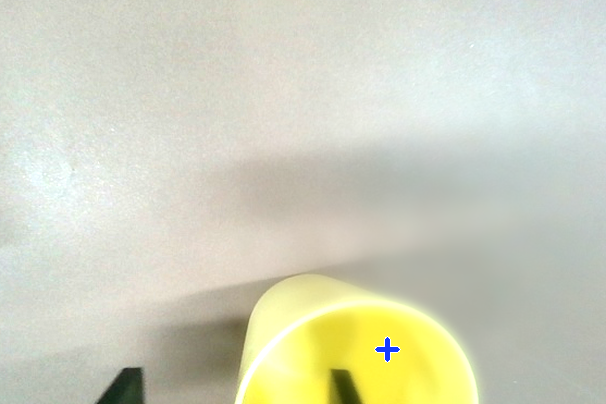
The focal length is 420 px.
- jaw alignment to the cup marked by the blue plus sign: right: 65 mm / up: 15 mm
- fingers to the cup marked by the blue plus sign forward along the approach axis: 18 mm
